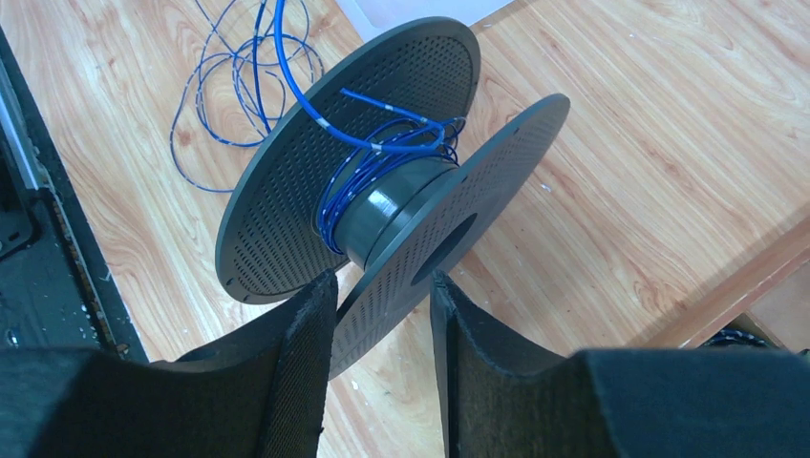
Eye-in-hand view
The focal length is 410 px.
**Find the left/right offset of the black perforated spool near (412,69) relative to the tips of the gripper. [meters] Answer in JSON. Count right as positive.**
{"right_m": 0.010}

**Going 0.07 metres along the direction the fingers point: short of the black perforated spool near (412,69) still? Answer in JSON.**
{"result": true}

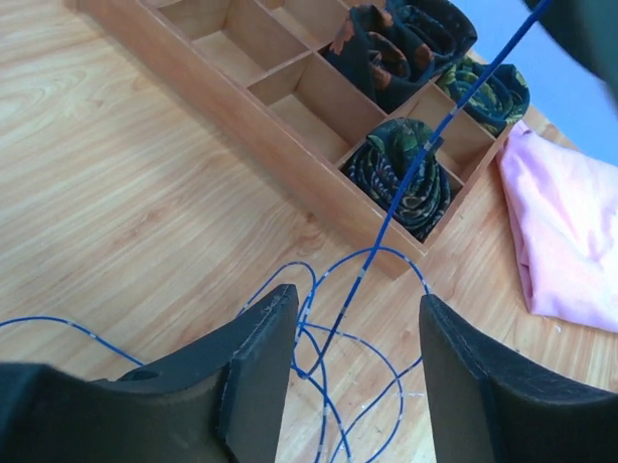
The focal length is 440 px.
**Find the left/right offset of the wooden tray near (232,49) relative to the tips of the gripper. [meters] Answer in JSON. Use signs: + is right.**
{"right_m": -0.117}

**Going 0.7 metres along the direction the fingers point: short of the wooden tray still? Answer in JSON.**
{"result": false}

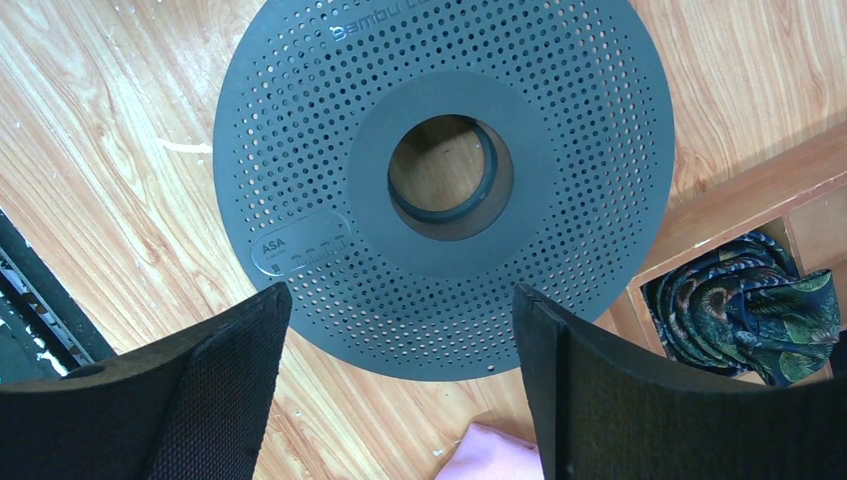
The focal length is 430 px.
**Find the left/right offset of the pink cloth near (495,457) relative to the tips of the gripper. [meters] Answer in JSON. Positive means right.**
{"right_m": 0.056}

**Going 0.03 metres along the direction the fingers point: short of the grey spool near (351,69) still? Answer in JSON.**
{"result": true}

